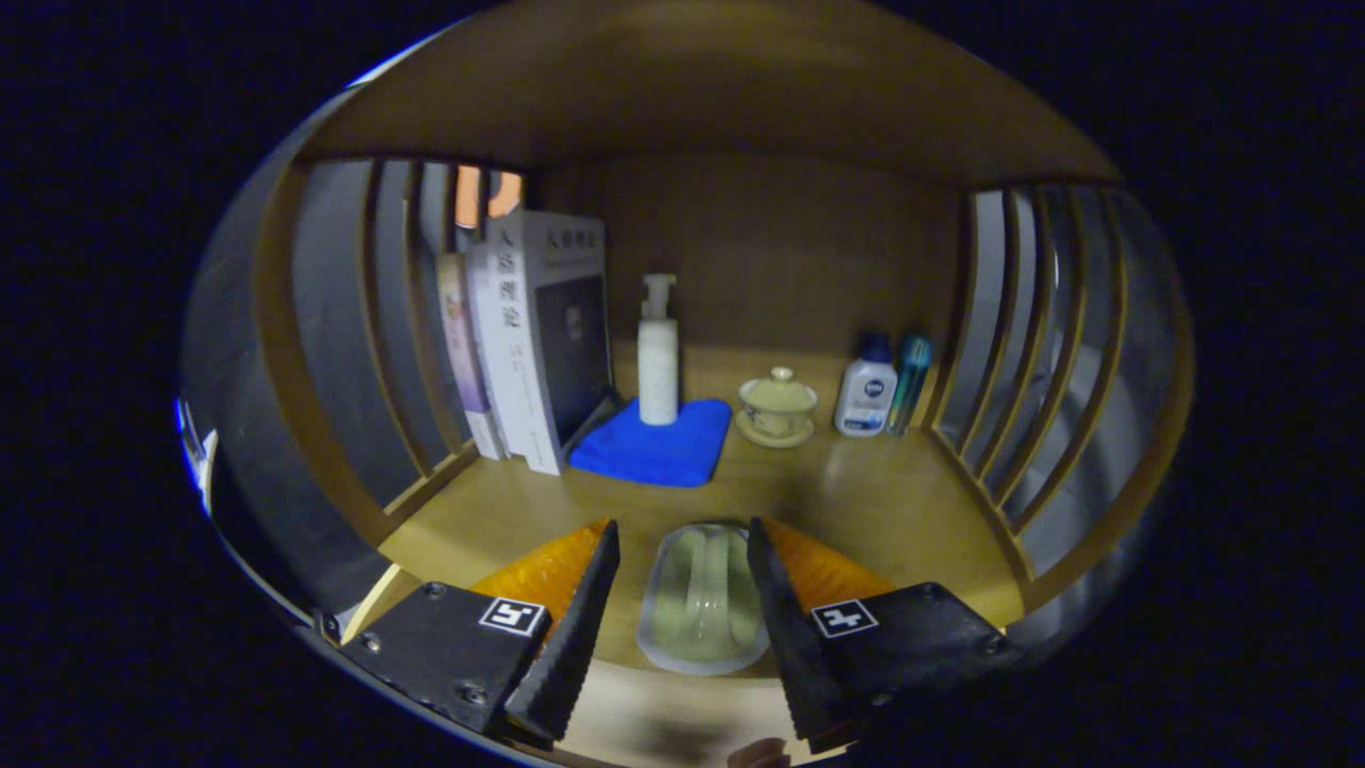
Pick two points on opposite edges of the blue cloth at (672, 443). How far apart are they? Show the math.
Real span ≈ 14.2 cm
Edge pixels: (581, 443), (722, 443)
Span in the image = 722 - 581 = 141 px
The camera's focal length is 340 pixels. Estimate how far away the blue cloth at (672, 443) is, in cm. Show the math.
Distance = focal length * real span / span in the image = 340 * 14.2 / 141 = 34.2 cm
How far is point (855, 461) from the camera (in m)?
0.331
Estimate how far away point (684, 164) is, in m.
0.302
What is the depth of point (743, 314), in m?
0.375
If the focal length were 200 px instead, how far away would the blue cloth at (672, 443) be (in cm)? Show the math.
Distance = focal length * real span / span in the image = 200 * 14.2 / 141 = 20.1 cm
